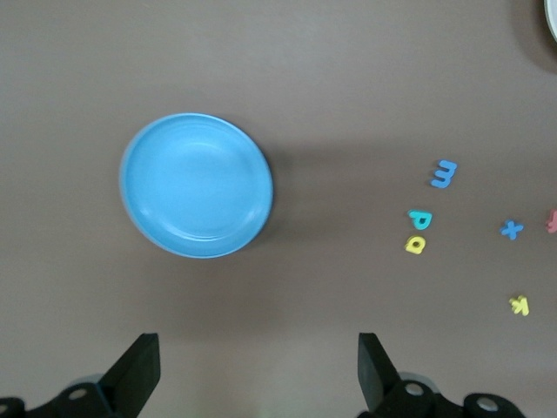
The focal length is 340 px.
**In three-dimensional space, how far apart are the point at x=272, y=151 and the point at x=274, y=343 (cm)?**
31.3 cm

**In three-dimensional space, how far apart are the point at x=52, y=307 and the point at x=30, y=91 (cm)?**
32.7 cm

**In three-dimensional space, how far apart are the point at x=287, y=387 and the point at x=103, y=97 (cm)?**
53.3 cm

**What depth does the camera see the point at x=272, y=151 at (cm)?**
44.8 cm

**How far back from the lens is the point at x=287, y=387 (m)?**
0.583 m

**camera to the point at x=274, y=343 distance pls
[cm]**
55.1 cm

